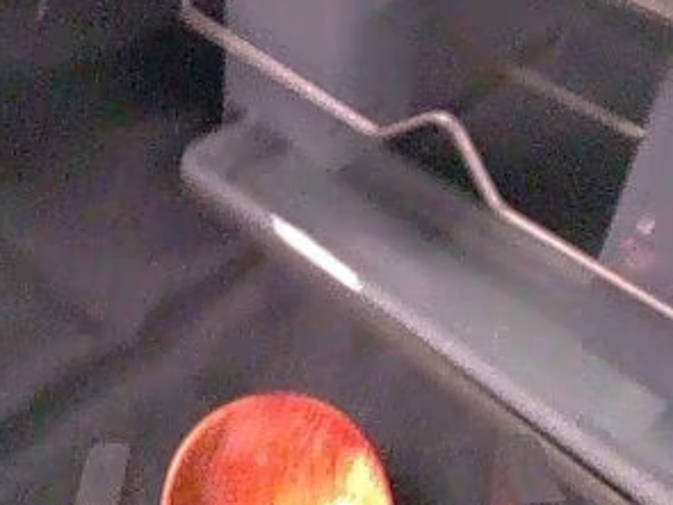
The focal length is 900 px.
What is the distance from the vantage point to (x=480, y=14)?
473 millimetres

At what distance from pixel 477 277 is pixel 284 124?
8.7 centimetres

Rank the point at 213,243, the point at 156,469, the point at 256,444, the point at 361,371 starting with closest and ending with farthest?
the point at 256,444 < the point at 156,469 < the point at 361,371 < the point at 213,243

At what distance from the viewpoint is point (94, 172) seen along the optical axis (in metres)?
0.358

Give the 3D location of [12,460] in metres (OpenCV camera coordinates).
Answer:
(-0.098, 0.063, 0.273)

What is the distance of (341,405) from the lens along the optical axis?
295mm

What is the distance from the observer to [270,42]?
29.3 cm

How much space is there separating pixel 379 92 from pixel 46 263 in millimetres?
135

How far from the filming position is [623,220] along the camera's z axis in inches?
9.16

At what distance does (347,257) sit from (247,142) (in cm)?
6.6

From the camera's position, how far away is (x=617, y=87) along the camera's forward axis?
436mm

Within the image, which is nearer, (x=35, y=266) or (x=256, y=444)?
(x=256, y=444)

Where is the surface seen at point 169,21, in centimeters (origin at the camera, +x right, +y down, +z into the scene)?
(-8.5, -11.7, 44.3)

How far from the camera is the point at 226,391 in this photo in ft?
0.969

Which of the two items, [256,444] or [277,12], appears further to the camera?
[277,12]

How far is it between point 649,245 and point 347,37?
0.345 ft

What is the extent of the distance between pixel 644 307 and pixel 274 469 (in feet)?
0.345

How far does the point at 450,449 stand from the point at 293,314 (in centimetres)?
6.9

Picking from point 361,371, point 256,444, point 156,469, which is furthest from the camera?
point 361,371

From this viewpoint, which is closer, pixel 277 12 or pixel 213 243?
pixel 277 12

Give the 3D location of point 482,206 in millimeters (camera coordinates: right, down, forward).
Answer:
(54, -18, 347)

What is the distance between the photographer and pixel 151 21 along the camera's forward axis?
0.440 metres

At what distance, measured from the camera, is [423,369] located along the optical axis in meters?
0.304
